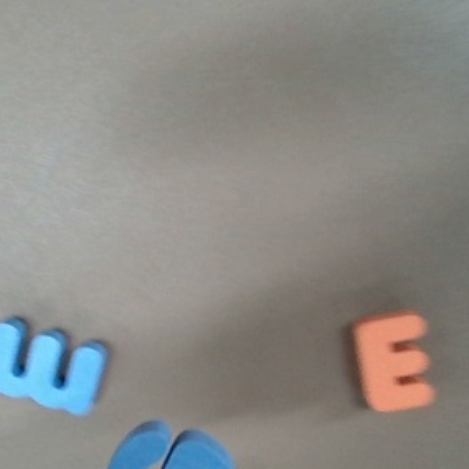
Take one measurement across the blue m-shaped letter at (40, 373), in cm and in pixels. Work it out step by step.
Physical span ≈ 2.5 cm
Edges: (33, 400), (53, 330)
Span in the image = sqrt((53 - 33)^2 + (400 - 330)^2) = 73 px
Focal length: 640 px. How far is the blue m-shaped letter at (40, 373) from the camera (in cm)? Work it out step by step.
Depth = focal length * physical span / span in the image = 640 * 2.5 / 73 = 21.9 cm
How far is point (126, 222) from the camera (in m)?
0.206
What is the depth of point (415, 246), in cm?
20.6
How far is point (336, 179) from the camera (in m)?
0.202
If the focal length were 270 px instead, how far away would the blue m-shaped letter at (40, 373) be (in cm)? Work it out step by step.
Depth = focal length * physical span / span in the image = 270 * 2.5 / 73 = 9.2 cm
